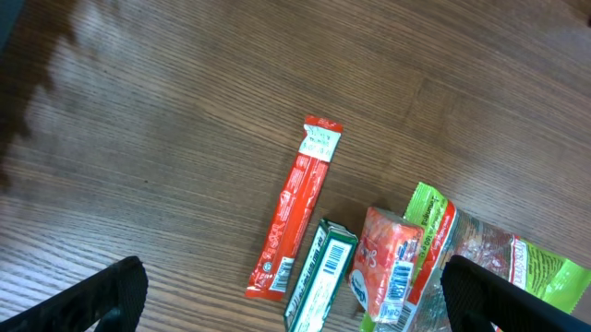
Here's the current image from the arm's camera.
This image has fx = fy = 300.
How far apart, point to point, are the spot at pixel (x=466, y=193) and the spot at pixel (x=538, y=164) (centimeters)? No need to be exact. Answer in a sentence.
The real-world distance between the spot at pixel (x=466, y=193) and the spot at pixel (x=538, y=164) is approximately 8 centimetres.
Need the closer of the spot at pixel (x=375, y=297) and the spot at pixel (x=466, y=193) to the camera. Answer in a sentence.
Of the two, the spot at pixel (x=375, y=297) and the spot at pixel (x=466, y=193), the one nearest the camera is the spot at pixel (x=375, y=297).
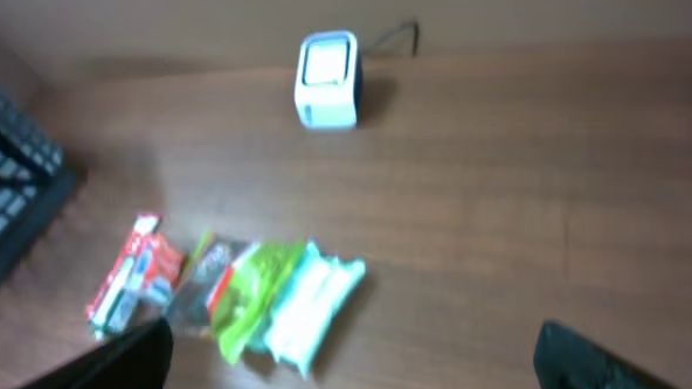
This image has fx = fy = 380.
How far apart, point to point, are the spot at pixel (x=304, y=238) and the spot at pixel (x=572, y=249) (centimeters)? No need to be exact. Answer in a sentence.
The real-world distance between the spot at pixel (x=304, y=238) and the spot at pixel (x=572, y=249) is approximately 30 centimetres.
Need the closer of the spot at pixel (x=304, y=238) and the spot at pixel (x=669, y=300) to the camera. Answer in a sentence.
Of the two, the spot at pixel (x=304, y=238) and the spot at pixel (x=669, y=300), the one nearest the camera is the spot at pixel (x=669, y=300).
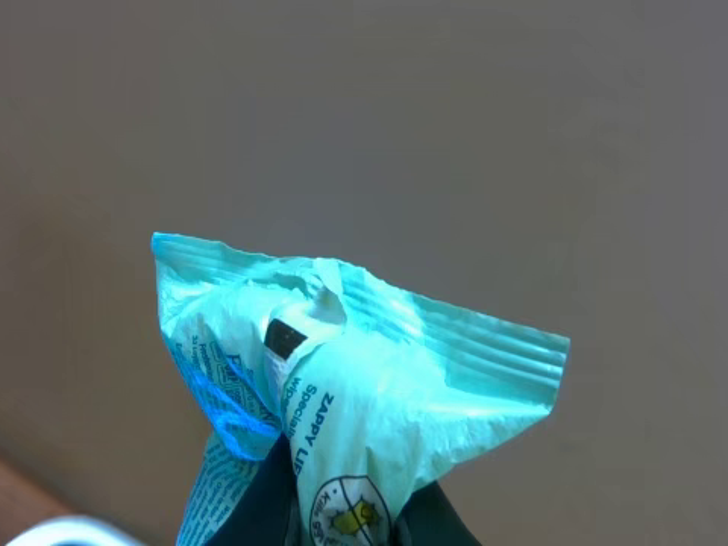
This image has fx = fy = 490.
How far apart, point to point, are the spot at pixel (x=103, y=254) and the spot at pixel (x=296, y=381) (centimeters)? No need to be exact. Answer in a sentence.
The real-world distance between the spot at pixel (x=103, y=254) and the spot at pixel (x=296, y=381) is approximately 17 centimetres.
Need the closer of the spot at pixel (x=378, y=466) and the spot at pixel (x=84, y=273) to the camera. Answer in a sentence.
Of the two, the spot at pixel (x=378, y=466) and the spot at pixel (x=84, y=273), the one nearest the camera is the spot at pixel (x=378, y=466).
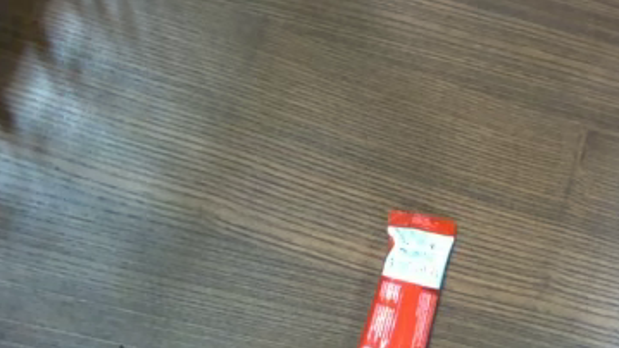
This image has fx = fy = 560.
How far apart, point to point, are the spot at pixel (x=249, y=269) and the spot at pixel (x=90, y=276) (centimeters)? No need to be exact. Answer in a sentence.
The real-world distance between the spot at pixel (x=249, y=269) and the spot at pixel (x=90, y=276) is approximately 7 centimetres.
